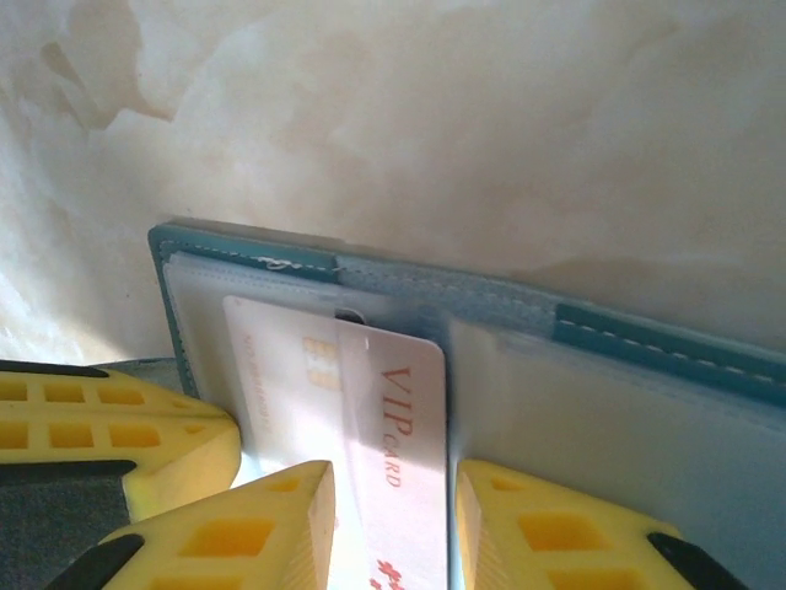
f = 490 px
The side of the gripper that the wallet is on is the right.
The TCP must translate sideways to align with the pale credit card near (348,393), by 1 cm to the left.
In the camera picture, the vertical way to aim at the wallet is up.
